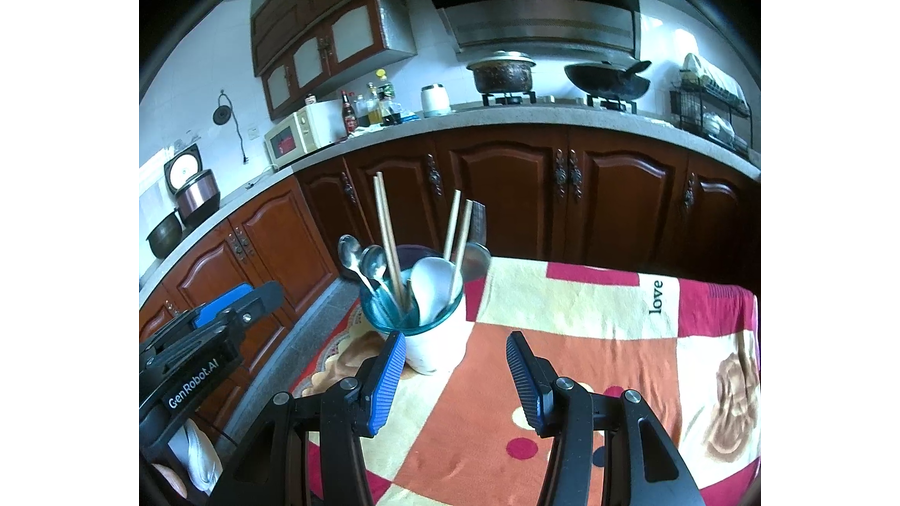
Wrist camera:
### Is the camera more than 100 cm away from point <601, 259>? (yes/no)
no

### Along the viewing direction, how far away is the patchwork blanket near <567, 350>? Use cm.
29.9 cm

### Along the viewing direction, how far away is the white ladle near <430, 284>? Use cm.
25.9 cm

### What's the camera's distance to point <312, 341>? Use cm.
109.2 cm

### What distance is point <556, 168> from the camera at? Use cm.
58.5 cm

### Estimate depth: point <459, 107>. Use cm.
98.6 cm

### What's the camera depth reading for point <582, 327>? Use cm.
31.4 cm

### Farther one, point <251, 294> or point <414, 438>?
point <414, 438>

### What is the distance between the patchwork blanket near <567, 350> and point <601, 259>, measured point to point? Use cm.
56.3 cm

